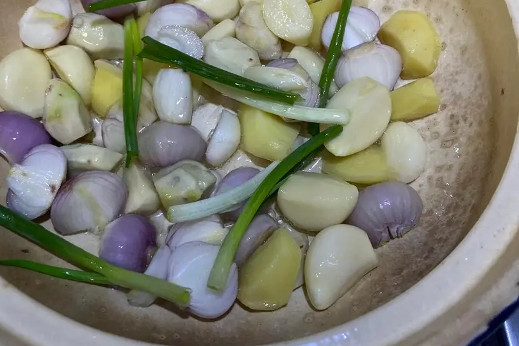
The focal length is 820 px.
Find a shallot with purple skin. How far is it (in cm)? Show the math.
Position in the image: (386, 211)
Endpoints: (348, 223), (420, 198)
Apparent size = sqrt((420 - 348)**2 + (223 - 198)**2) = 76 px
True size ~ 2.6 cm
Depth = focal length * true size / apparent size = 820 * 2.6 / 76 = 28.1 cm
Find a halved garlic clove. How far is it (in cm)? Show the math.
Position in the image: (336, 263)
Endpoints: (311, 304), (359, 229)
Apparent size = sqrt((359 - 311)**2 + (304 - 229)**2) = 89 px
True size ~ 2.9 cm
Depth = focal length * true size / apparent size = 820 * 2.9 / 89 = 26.7 cm
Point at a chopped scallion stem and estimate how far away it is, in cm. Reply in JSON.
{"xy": [84, 256], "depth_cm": 25.9}
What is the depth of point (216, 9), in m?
0.321
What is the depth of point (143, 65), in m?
0.308
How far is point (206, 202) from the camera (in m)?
0.275
